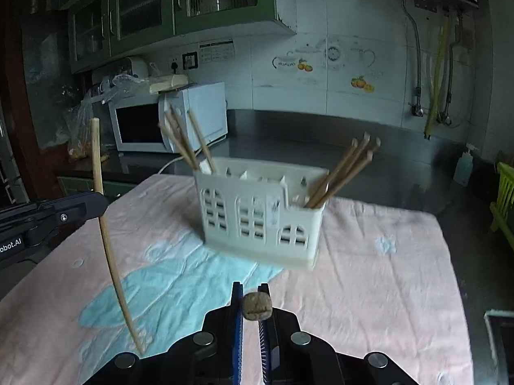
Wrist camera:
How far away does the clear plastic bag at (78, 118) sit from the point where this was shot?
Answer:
100.4 cm.
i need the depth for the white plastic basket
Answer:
35.3 cm.
